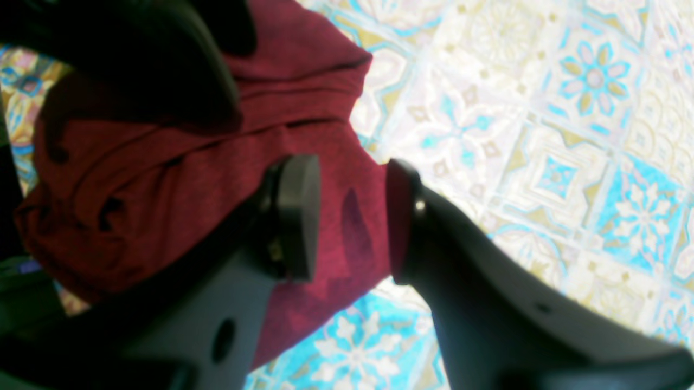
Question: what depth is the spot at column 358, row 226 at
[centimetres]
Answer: 20.1 centimetres

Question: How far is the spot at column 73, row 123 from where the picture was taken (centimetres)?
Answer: 18.3 centimetres

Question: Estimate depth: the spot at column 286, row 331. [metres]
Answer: 0.200 metres

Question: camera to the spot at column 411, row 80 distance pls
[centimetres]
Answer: 22.6 centimetres

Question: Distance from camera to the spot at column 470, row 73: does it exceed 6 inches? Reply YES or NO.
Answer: YES

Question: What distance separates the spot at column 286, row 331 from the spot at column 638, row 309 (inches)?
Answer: 11.3 inches

